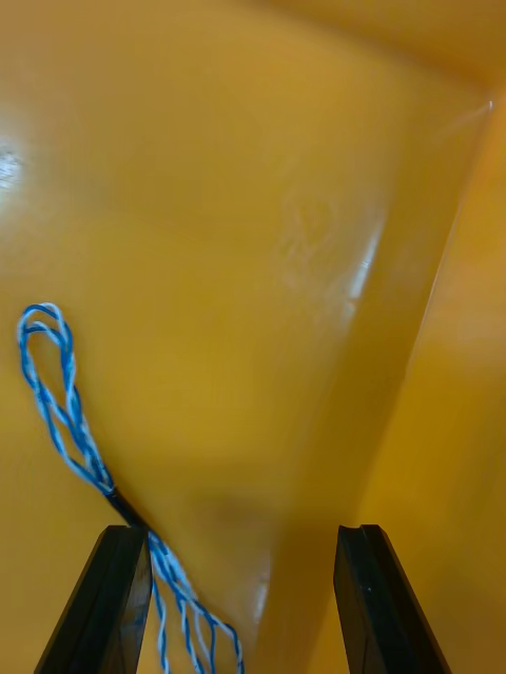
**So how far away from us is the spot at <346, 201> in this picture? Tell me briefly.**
Approximately 128 mm.

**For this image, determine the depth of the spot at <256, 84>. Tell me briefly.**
121 mm, roughly.

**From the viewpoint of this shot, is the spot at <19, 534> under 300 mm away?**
Yes

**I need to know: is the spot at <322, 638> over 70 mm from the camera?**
Yes

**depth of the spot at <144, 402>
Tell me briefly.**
The depth is 129 mm.

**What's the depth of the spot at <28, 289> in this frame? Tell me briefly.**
Close to 120 mm.

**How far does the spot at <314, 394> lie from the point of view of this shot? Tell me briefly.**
Looks like 135 mm.

